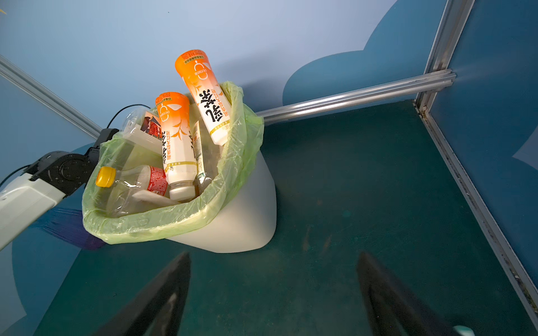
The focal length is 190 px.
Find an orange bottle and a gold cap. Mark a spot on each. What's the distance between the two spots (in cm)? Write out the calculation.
Orange bottle: at (193, 68), depth ≈ 31.7 cm
Gold cap: at (107, 172), depth ≈ 29.7 cm
Offset across the image ≈ 20.6 cm
Depth offset = 31.7 - 29.7 = 2.0 cm
Straight-line distance = √(offset across the image² + depth offset²) = √(20.6² + 2.0²) = 20.7 cm
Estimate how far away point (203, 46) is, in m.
0.50
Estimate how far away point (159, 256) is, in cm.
54.5
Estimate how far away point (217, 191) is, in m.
0.23
